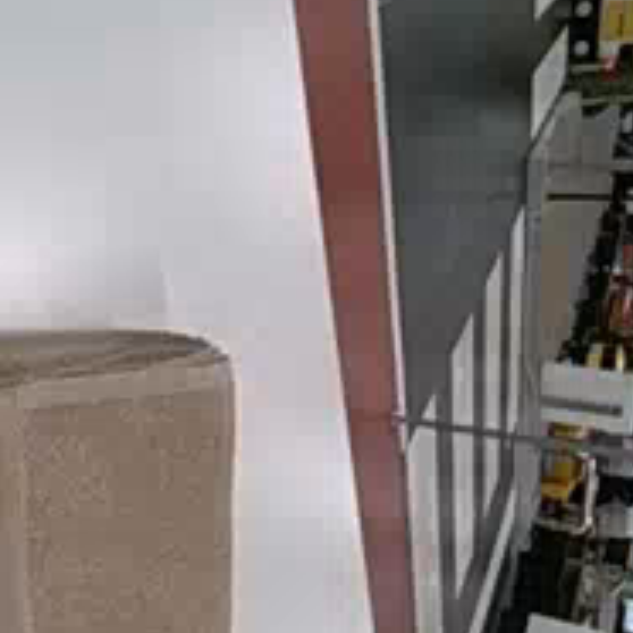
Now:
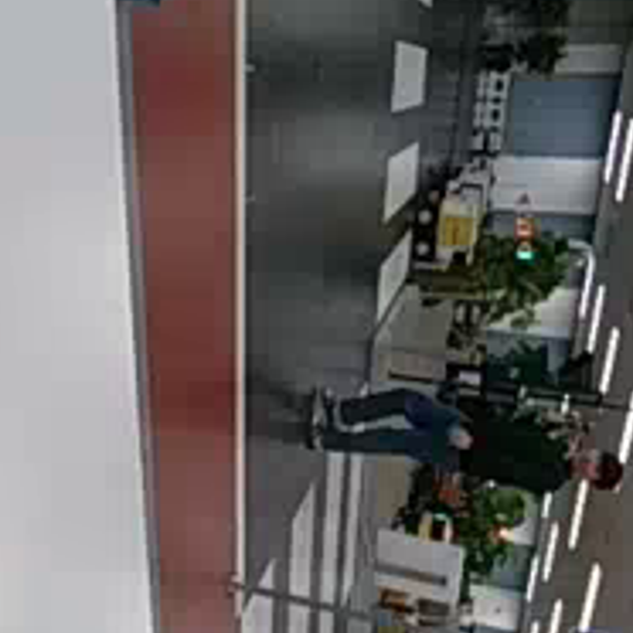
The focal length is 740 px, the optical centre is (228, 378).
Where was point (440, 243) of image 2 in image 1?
[603, 37]
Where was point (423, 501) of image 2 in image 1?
[591, 333]
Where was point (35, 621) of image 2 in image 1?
[225, 348]
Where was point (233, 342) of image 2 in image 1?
[376, 168]
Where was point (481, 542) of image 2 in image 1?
out of view
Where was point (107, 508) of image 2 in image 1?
[285, 239]
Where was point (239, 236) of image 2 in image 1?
[374, 49]
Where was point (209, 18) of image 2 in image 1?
out of view
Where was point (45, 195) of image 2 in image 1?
out of view
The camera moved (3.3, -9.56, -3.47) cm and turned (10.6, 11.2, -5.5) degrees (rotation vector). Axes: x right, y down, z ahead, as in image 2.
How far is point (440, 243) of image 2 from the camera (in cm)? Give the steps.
Same point in image 1: (603, 37)
Lens distortion: small
With the camera's turn undone = (603, 37) rotated by (-10.6, -11.2, 5.5) degrees = (440, 236)
Parallax in y = 236 - 243 = -7 px, too small to triangulate
Depth by eye ~ 853.7 cm
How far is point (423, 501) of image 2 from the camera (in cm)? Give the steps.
Same point in image 1: (591, 333)
Lens distortion: small
With the camera's turn undone = (591, 333) rotated by (-10.6, -11.2, 5.5) degrees = (424, 495)
Parallax in y = 495 - 501 = -6 px, too small to triangulate
Depth by eye ~ 1059.6 cm
